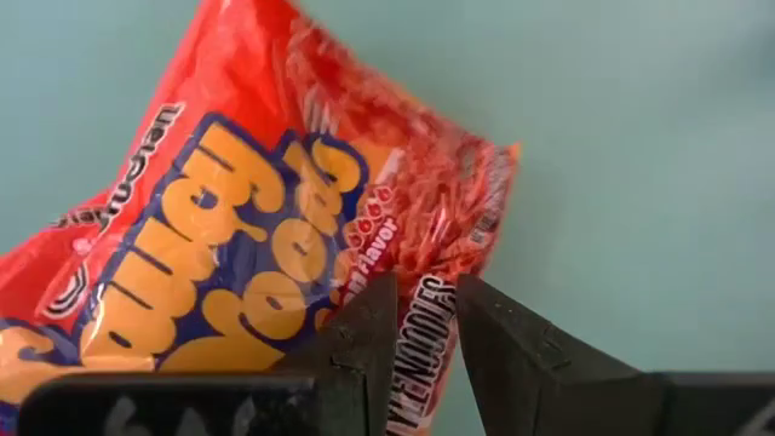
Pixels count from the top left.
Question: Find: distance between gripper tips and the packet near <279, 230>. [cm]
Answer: 4.3

